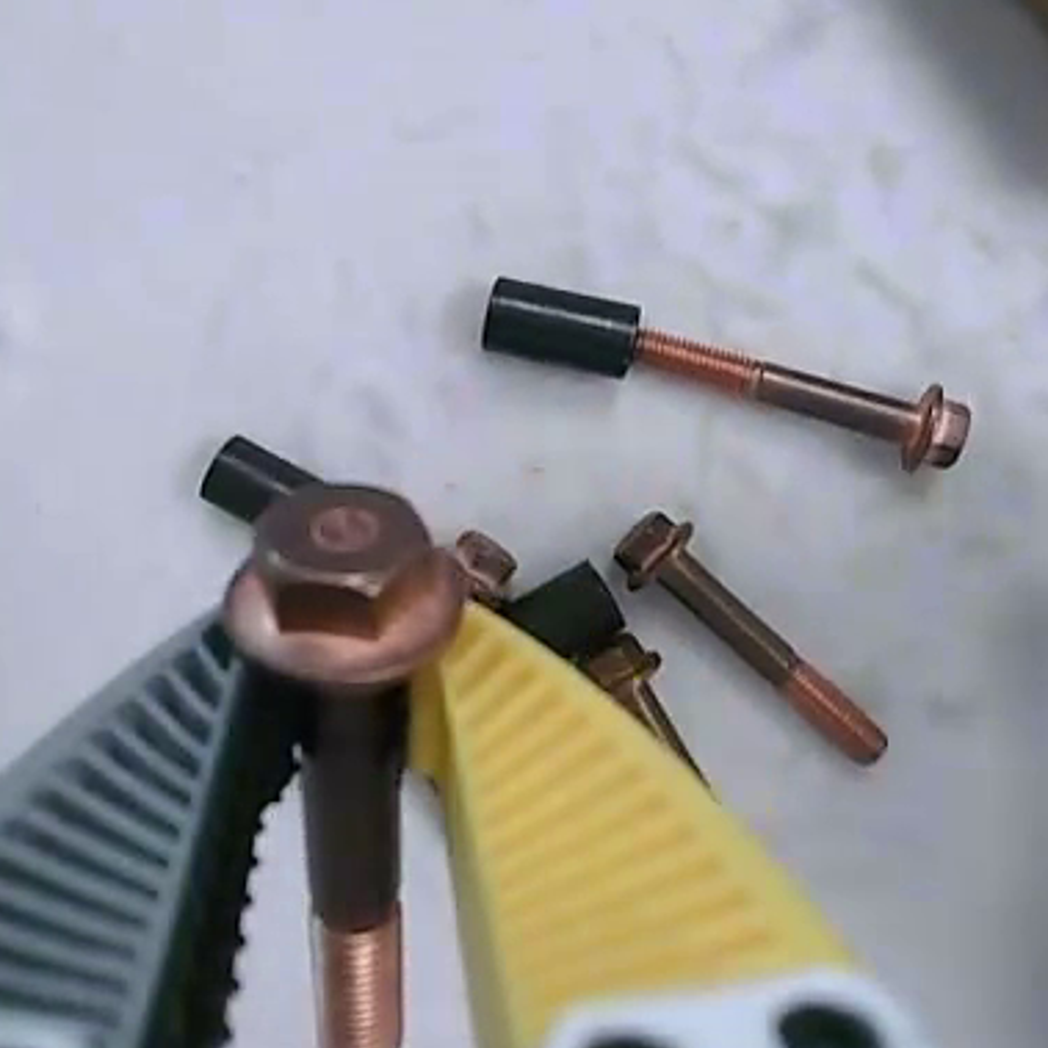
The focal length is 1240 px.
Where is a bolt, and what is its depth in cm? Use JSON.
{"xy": [653, 551], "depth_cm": 27.8}
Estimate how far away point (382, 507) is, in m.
0.12
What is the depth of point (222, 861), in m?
0.09
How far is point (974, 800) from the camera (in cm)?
27.9
